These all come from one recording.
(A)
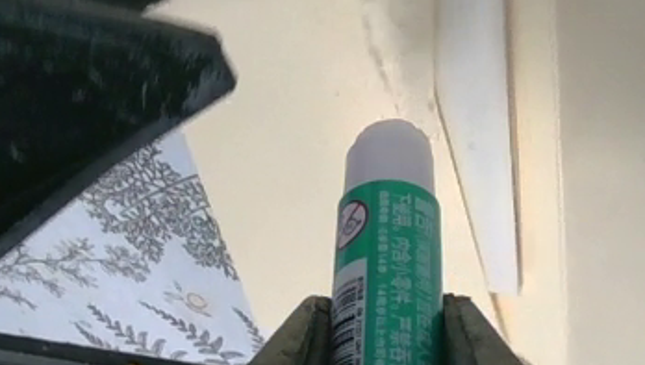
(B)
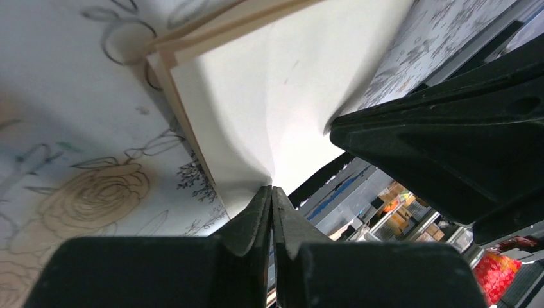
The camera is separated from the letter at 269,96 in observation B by nine centimetres.
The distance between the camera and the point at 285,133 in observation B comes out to twelve centimetres.
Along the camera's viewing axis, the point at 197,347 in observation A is thirty-two centimetres out.
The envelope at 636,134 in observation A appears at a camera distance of eighteen centimetres.
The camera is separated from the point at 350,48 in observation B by eleven centimetres.
